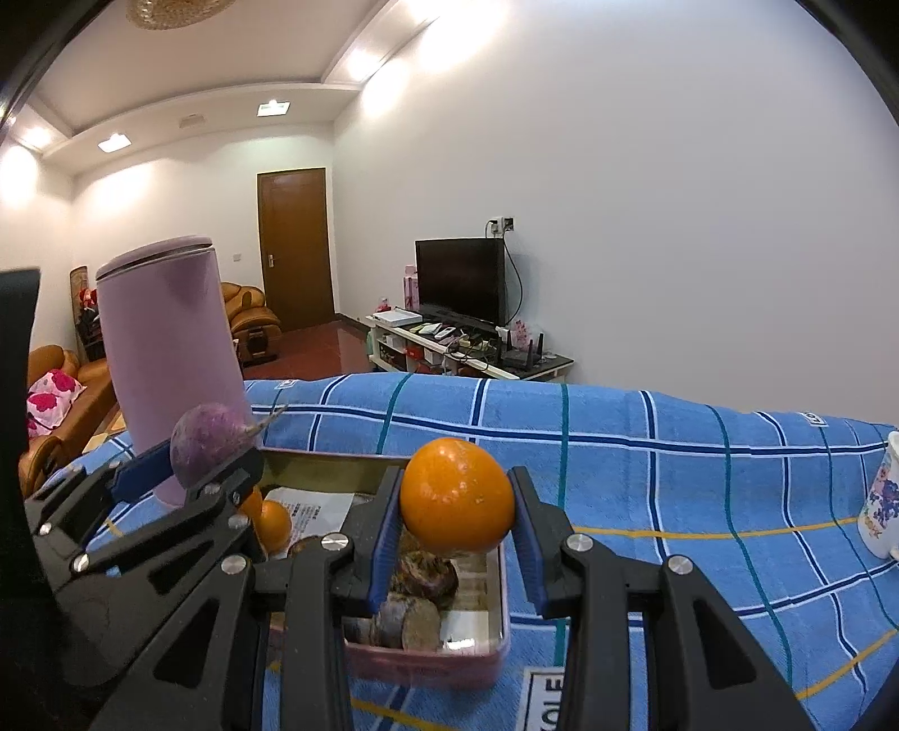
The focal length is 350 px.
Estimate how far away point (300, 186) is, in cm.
345.8
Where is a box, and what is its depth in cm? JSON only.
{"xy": [476, 633], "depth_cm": 16.0}
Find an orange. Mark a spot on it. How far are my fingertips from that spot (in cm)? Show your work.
Where the fingertips would meet: at (456, 482), depth ≈ 12.9 cm
Orange: at (457, 501), depth ≈ 9.4 cm
Forward = object depth − fingertip depth = 9.4 − 12.9 = -3.5 cm
Right of the fingertips ≈ 0.0 cm
Down from the fingertips ≈ -0.5 cm
Distance = √(forward² + right² + down²) = √((-3.5)² + 0.0² + (-0.5)²) = 3.5 cm
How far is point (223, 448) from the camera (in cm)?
13.3
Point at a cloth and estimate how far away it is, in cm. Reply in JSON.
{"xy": [644, 450], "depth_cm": 25.6}
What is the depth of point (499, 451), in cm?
28.3
